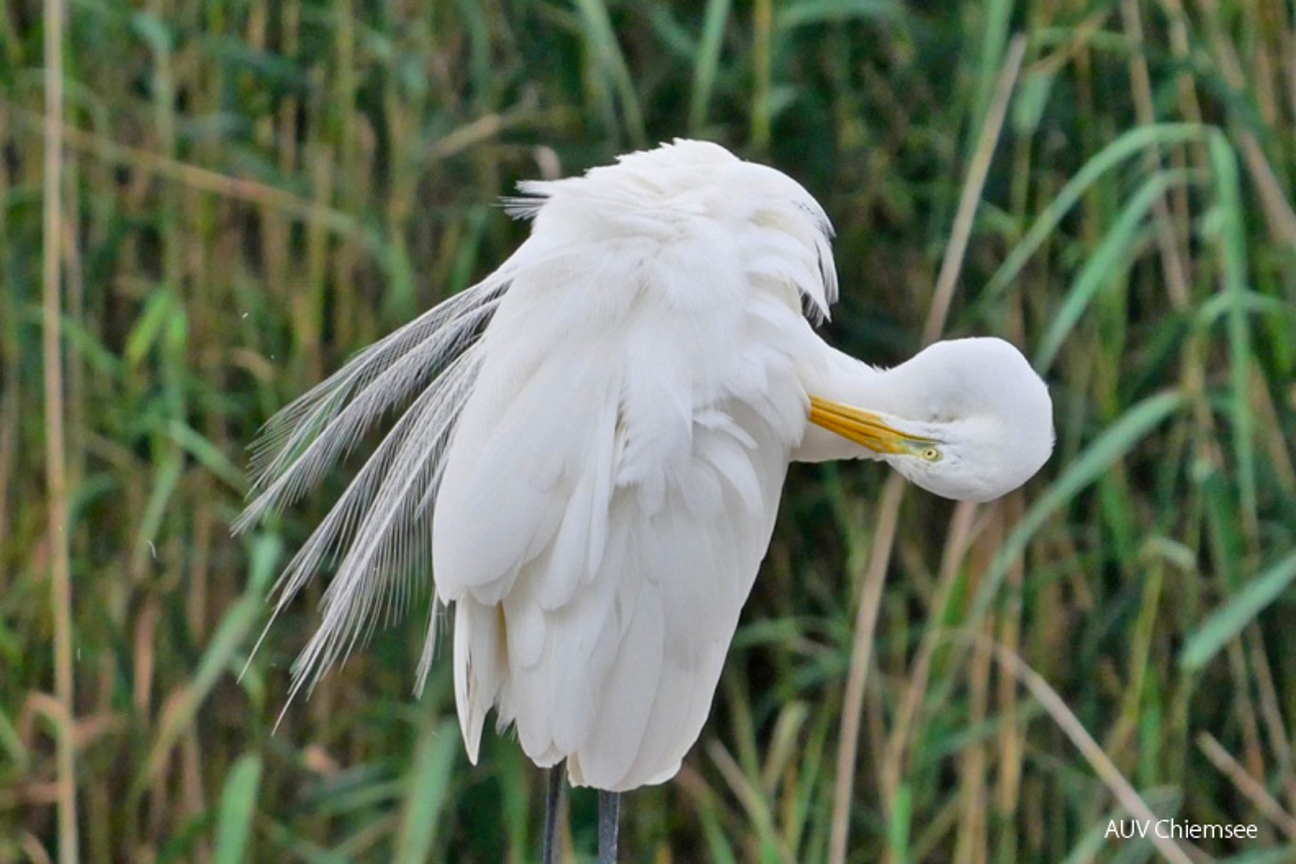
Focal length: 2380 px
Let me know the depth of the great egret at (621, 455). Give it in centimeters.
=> 188.0 centimeters
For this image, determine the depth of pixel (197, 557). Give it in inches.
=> 100.3 inches
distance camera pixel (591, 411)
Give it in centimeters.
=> 188.4 centimeters
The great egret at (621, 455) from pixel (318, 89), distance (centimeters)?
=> 81.5 centimeters
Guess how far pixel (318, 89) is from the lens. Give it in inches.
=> 99.3 inches
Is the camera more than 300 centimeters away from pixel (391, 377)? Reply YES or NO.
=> NO
